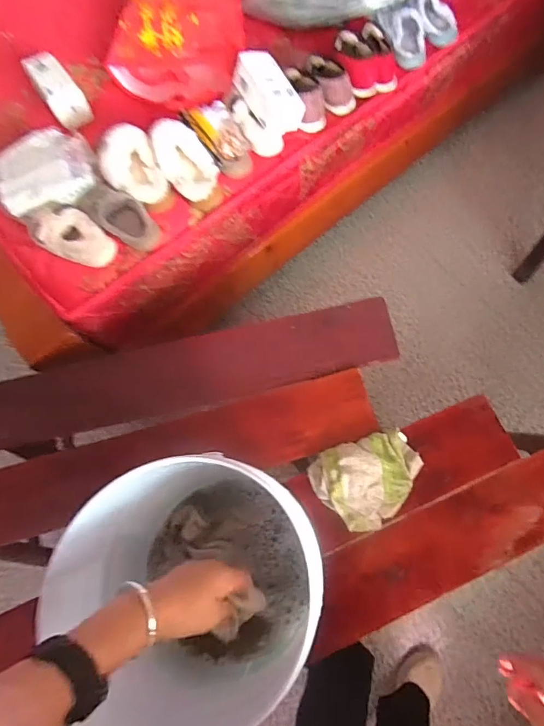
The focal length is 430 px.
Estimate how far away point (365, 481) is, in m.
0.80
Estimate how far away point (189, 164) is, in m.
0.96
